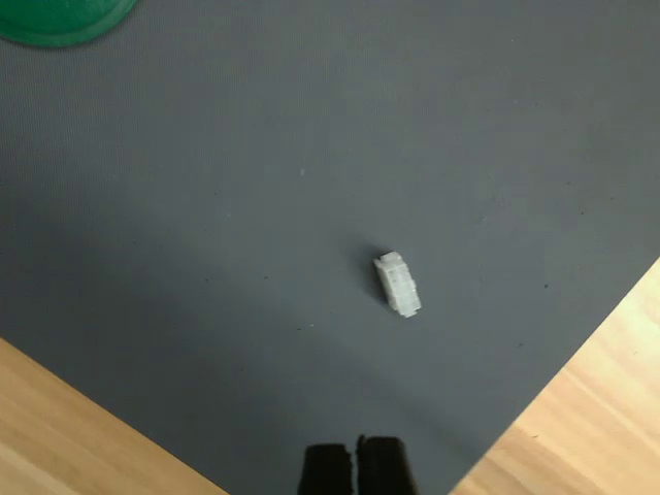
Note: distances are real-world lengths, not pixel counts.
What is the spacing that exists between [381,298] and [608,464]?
0.526 ft

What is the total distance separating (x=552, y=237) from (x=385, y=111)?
0.351ft

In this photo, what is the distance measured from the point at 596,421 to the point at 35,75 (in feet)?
1.065

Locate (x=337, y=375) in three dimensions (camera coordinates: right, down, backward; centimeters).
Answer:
(0.3, 6.4, -31.5)

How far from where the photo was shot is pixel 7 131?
10.86 inches

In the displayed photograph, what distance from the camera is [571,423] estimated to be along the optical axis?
1.108 feet

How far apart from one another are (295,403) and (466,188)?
0.137m

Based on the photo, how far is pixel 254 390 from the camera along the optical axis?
1.017ft

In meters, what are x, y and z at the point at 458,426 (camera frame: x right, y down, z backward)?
(0.066, 0.093, -0.329)

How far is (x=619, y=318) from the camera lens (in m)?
0.332

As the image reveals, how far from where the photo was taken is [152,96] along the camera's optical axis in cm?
28.2

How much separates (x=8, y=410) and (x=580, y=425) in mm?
287

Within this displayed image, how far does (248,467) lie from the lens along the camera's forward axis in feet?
1.036

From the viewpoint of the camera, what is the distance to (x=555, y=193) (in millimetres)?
316

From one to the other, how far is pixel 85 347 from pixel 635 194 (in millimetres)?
281

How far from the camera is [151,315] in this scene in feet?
0.973

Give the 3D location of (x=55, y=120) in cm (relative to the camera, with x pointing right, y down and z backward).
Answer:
(-12.1, -5.7, -27.8)

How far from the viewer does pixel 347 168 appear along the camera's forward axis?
29.9 cm
